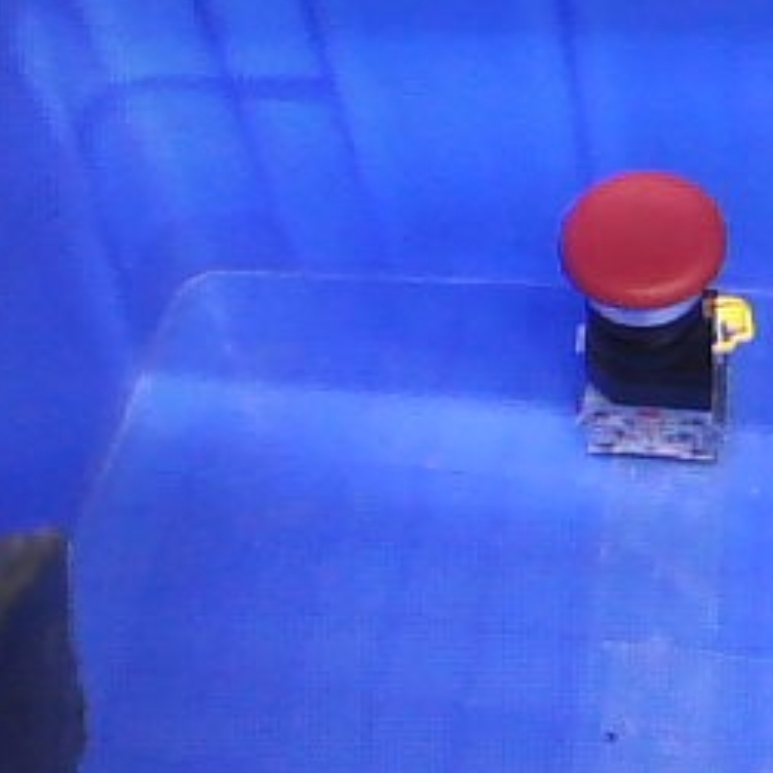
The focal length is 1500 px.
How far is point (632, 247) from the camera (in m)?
0.324
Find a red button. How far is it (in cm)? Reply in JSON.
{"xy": [642, 232], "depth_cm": 32.6}
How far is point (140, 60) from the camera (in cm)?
37.7
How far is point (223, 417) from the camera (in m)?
0.402
